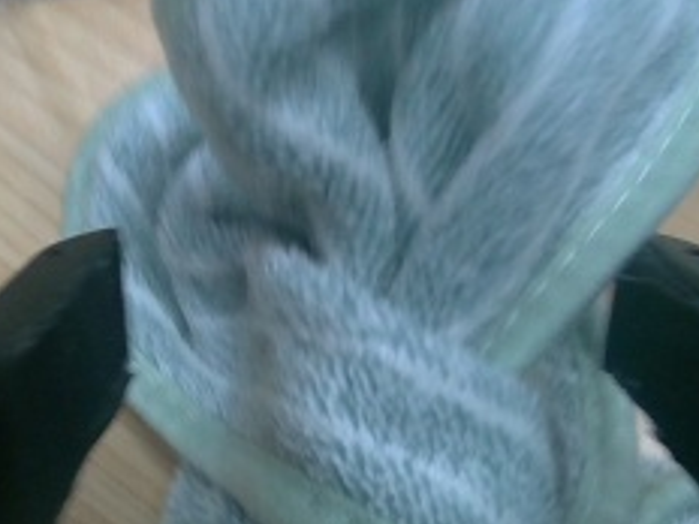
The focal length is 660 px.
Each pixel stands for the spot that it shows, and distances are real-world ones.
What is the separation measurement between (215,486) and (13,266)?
76 mm

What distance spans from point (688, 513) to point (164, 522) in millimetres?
92

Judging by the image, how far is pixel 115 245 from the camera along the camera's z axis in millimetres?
89

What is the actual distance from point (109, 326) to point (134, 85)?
0.096 metres

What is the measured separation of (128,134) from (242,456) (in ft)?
0.261

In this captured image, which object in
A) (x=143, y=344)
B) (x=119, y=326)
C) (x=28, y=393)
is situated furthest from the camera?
(x=143, y=344)

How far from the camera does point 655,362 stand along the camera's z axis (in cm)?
8.5

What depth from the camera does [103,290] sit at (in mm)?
83

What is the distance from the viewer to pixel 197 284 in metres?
0.122

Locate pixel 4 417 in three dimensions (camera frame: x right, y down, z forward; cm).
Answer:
(-3.3, 1.5, 6.1)

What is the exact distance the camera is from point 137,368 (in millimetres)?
122

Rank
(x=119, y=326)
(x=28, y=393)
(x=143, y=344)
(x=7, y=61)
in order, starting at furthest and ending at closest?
(x=7, y=61) > (x=143, y=344) > (x=119, y=326) > (x=28, y=393)

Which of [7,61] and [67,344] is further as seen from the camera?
[7,61]

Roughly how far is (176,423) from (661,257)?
81 millimetres

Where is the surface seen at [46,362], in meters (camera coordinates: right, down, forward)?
(-0.032, 0.011, 0.067)

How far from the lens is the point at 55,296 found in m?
0.073

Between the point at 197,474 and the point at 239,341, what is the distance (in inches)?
0.93

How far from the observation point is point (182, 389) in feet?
0.385

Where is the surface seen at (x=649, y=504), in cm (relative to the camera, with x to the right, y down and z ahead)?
(4.9, 4.0, 11.3)

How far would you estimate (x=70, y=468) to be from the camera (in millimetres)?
73

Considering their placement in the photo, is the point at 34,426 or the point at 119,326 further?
the point at 119,326

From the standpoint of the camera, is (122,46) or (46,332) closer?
(46,332)

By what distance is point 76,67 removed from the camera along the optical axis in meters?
0.164
